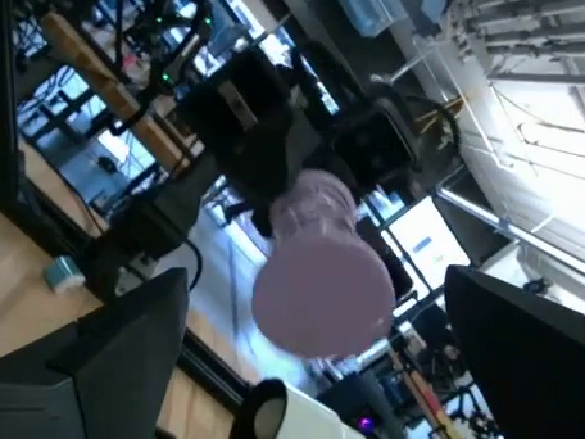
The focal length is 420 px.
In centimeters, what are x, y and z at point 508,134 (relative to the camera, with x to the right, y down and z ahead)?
(202.4, -79.9, 392.5)

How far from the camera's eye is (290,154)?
21.9cm

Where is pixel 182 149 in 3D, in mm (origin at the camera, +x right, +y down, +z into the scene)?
(-398, -253, 1509)

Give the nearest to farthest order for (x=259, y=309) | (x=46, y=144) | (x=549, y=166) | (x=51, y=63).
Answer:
(x=259, y=309) → (x=51, y=63) → (x=46, y=144) → (x=549, y=166)

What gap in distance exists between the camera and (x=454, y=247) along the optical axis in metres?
4.514

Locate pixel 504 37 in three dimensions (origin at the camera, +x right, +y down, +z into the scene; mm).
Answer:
(1638, -1401, 3221)

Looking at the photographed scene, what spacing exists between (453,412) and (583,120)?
248.5 centimetres

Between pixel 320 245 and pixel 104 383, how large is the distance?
0.239 ft

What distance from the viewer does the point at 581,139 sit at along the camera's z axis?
10.547ft

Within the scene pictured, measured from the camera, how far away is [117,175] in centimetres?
279.9

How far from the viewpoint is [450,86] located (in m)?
4.201

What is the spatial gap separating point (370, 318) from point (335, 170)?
165 mm

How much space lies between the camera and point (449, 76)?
4.137 meters

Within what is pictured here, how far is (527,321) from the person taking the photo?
0.250ft

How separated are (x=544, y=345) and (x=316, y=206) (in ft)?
0.347

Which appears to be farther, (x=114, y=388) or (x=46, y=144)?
(x=46, y=144)

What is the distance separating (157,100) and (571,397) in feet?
5.427

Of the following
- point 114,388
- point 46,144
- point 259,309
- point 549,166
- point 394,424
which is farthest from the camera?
point 549,166

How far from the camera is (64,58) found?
1322mm

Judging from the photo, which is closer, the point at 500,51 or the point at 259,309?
the point at 259,309

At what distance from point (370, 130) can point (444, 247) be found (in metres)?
4.518

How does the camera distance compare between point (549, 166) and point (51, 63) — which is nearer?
point (51, 63)

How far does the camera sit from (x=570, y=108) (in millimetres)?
3139
